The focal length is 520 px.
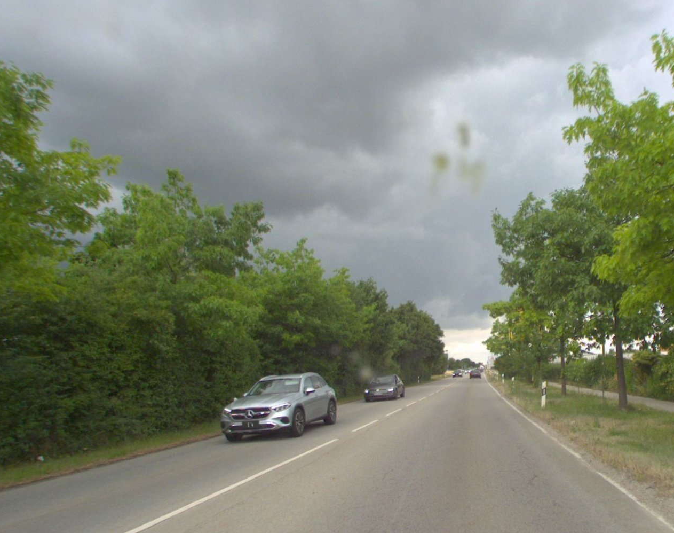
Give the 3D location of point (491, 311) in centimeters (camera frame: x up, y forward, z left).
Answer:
(-196, 2374, -734)

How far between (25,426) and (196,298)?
6656 millimetres

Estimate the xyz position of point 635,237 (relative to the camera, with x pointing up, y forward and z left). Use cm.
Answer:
(42, 597, -369)

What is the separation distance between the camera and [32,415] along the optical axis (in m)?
12.2

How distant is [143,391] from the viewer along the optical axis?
624 inches

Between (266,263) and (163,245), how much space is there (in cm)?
1244

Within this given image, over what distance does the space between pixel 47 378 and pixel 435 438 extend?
29.0ft

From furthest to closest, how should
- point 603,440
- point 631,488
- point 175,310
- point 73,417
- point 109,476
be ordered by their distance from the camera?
point 175,310, point 73,417, point 109,476, point 603,440, point 631,488

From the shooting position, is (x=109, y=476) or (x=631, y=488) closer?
(x=631, y=488)

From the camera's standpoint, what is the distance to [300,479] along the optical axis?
22.8 feet

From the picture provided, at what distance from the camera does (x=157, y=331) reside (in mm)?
16499

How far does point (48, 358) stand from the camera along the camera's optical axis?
1306 centimetres

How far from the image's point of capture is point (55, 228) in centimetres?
1131

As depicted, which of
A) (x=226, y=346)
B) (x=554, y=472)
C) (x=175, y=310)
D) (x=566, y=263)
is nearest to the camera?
(x=554, y=472)

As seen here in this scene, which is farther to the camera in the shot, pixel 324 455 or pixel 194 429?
pixel 194 429

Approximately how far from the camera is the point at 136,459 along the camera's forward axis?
10831 millimetres

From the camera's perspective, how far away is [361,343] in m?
33.0

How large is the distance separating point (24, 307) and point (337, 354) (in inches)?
703

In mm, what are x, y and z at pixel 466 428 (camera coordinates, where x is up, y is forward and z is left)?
(-3880, 12016, -3172)

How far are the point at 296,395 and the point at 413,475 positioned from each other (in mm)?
7287

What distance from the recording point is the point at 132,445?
12.7 meters

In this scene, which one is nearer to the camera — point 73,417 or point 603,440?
point 603,440

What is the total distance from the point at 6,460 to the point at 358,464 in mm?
7759
